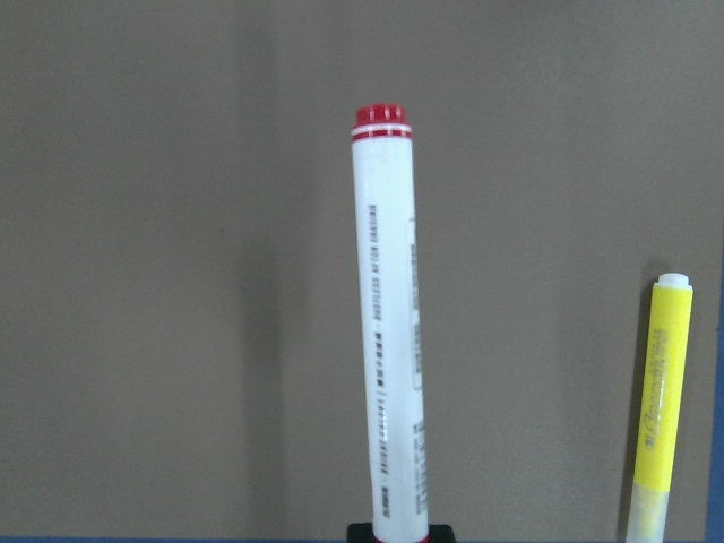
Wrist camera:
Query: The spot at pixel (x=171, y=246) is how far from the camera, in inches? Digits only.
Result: 9.4
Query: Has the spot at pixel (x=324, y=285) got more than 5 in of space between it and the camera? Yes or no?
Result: Yes
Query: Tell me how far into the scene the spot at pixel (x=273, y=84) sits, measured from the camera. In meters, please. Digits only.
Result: 0.234
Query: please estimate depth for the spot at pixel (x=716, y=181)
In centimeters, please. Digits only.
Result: 24.8
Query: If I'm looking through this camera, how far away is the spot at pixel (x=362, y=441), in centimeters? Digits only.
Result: 25.3
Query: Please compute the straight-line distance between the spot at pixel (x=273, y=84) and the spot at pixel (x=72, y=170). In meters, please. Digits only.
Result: 0.097
